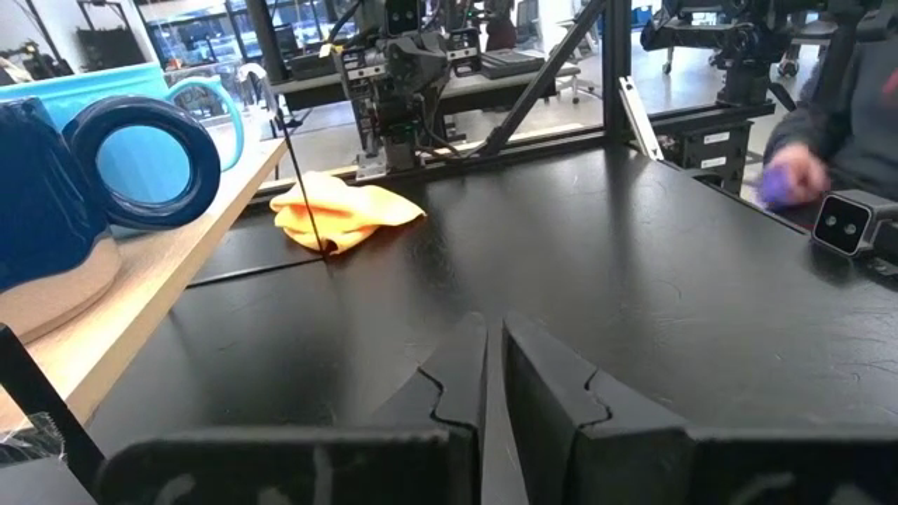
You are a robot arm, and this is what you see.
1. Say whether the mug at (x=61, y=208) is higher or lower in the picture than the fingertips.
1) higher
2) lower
1
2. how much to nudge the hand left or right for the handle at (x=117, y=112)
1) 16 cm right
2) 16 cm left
2
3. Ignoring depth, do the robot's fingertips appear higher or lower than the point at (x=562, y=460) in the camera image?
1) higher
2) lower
1
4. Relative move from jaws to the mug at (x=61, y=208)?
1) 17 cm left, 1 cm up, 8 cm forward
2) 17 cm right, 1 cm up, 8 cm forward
1
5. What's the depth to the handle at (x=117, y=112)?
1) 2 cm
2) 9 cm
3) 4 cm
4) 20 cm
4
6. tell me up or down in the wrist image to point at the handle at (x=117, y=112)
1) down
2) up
2
